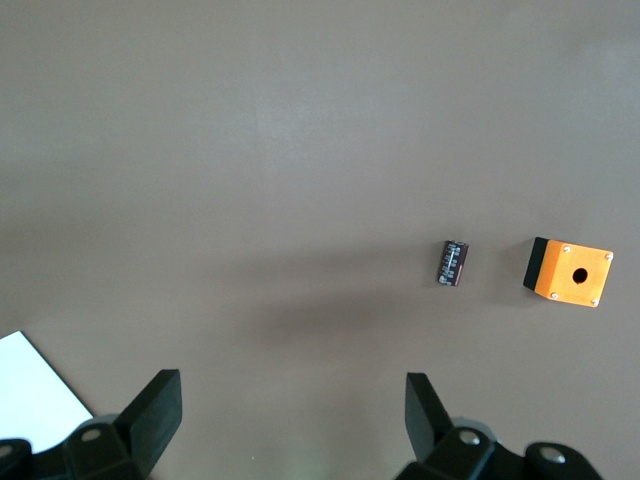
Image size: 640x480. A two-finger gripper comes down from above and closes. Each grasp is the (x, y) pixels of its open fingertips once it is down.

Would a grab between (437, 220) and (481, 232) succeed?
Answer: No

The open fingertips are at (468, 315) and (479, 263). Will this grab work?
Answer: No

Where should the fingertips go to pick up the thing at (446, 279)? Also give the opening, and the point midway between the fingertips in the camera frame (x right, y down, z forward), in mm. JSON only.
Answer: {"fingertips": [[435, 258], [466, 265]], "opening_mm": 47, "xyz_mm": [186, 30, 560]}

